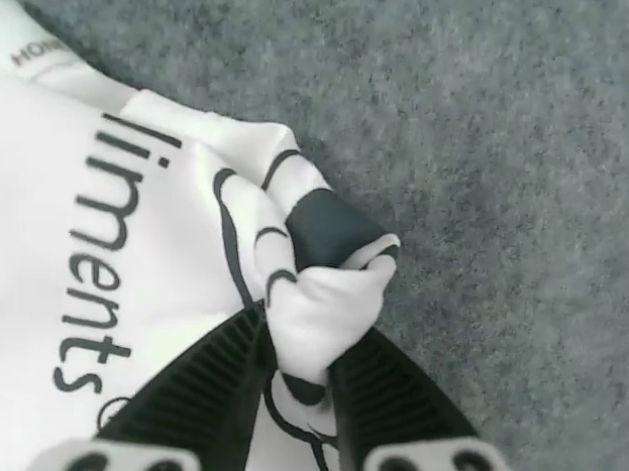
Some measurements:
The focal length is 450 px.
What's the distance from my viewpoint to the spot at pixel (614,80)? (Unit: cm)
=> 17.5 cm
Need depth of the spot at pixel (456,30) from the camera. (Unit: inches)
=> 6.0 in
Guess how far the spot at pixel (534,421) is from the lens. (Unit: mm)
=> 202 mm
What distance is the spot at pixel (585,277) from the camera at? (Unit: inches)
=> 7.6 in
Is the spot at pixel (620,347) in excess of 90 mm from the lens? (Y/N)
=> Y
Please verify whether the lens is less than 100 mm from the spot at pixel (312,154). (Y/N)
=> N
